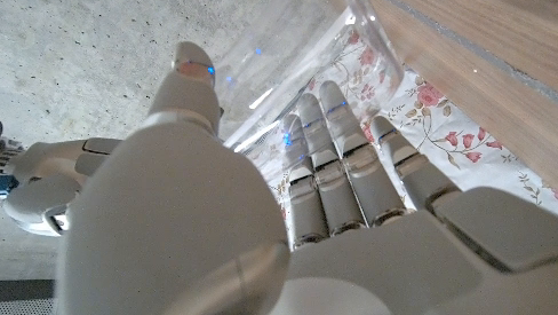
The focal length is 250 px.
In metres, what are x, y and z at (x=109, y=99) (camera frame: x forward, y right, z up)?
(0.755, -0.456, 0.143)

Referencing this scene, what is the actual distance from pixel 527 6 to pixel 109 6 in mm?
754

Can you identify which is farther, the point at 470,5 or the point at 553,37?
the point at 470,5

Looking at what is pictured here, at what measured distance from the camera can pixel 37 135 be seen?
2.500 feet

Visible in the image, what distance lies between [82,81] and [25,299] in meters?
0.863

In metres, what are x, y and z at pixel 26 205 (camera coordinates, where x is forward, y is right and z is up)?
(0.201, -0.178, -0.032)

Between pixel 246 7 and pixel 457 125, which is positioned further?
pixel 246 7

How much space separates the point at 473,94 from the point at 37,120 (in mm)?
984

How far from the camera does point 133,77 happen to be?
737 mm

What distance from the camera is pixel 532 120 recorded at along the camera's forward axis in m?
0.241

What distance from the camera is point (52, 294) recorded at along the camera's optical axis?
109.2 centimetres

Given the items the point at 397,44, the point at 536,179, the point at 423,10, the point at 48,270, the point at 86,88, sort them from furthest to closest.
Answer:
the point at 48,270
the point at 86,88
the point at 397,44
the point at 536,179
the point at 423,10

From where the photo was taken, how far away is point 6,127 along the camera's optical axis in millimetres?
727

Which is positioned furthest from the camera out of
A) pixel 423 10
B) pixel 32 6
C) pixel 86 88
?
pixel 86 88

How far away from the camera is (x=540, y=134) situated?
9.73 inches

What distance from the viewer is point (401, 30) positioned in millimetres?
411

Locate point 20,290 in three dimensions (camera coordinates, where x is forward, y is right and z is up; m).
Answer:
(1.044, -0.962, -0.462)

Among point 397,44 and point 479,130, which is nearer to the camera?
point 479,130

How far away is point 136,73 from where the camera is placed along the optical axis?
735mm

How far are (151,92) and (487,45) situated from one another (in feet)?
2.577

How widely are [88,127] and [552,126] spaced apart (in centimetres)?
97.6

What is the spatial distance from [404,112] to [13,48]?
34.59 inches

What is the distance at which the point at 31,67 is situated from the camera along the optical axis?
2.178ft
